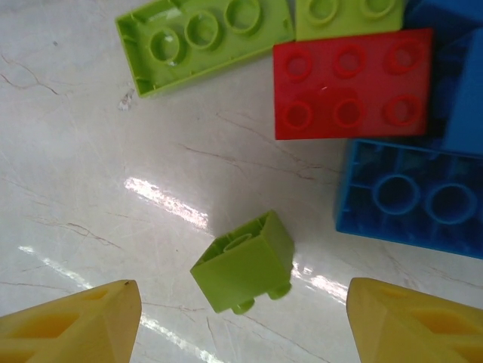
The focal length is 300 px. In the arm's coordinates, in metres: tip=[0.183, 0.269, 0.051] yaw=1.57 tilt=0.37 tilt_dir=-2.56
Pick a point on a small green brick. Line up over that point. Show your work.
Small green brick: pixel (243, 262)
Going straight down, the gripper lands at: (248, 279)
Error right in the picture ≈ -0.002 m
Error up in the picture ≈ 0.007 m
Picture right, in the arm's axes = (cos(yaw), sin(yaw)) = (cos(1.57), sin(1.57)) = (0.001, 1.000)
Picture up, in the arm's axes = (-sin(yaw), cos(yaw)) = (-1.000, 0.001)
Move = error right × picture right + error up × picture up = -0.002 × (0.001, 1.000) + 0.007 × (-1.000, 0.001) = (-0.007, -0.002) m
New position = tip + move = (0.183, 0.269) + (-0.007, -0.002) = (0.176, 0.267) m
Distance to move = √((-0.007)² + (-0.002)²) = 0.007 m
Already lined up (within 0.02 m)? 0.007 < 0.02, so yes
